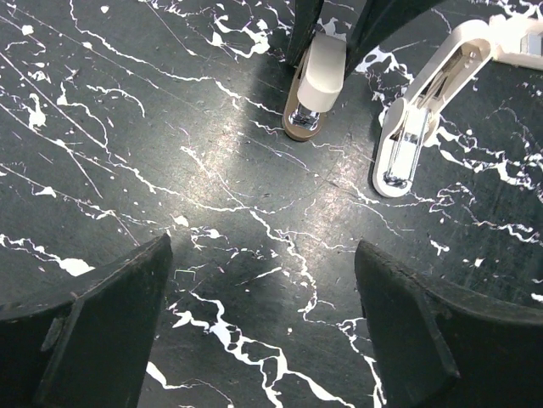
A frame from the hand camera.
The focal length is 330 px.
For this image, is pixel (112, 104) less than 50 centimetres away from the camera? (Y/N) Y
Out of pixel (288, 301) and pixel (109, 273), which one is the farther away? It would be pixel (288, 301).
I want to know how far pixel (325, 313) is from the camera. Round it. It's roughly 23 centimetres from the lens.
